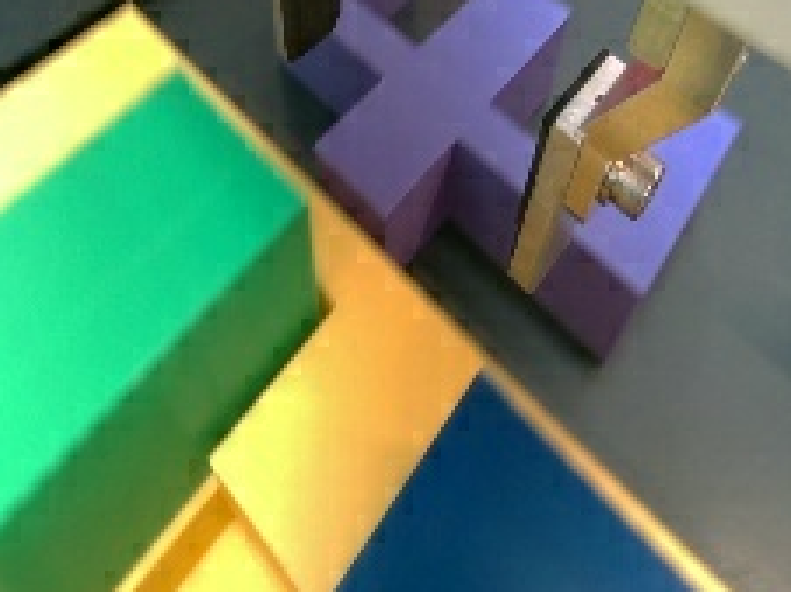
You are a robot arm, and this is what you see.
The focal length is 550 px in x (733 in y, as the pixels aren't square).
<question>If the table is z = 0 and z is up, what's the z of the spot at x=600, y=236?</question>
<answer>3.0 centimeters</answer>
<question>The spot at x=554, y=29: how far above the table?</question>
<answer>3.0 centimeters</answer>
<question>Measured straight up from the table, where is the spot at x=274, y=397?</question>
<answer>5.5 centimeters</answer>
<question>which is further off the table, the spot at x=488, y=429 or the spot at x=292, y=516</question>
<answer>the spot at x=488, y=429</answer>
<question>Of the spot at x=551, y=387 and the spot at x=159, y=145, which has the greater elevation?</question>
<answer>the spot at x=159, y=145</answer>
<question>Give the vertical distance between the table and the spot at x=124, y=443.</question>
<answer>7.3 centimeters</answer>
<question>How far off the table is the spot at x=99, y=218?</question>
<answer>8.2 centimeters</answer>
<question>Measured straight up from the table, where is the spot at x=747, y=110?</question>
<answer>0.0 centimeters</answer>
